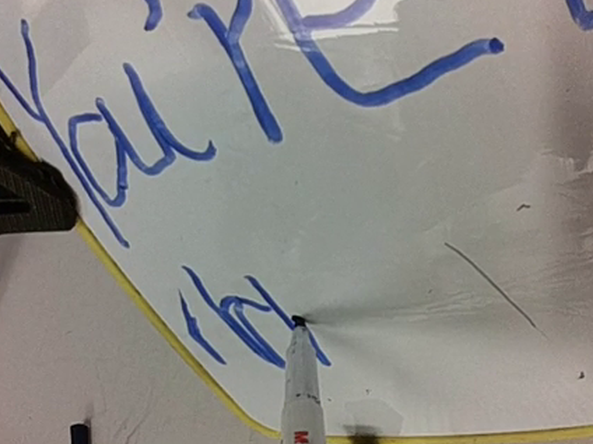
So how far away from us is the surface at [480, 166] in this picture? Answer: 9.4 centimeters
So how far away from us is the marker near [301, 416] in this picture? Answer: 10.1 centimeters
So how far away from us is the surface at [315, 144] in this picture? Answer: 10.6 centimeters
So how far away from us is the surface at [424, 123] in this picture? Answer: 9.4 centimeters
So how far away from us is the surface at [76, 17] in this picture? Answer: 10.7 centimeters
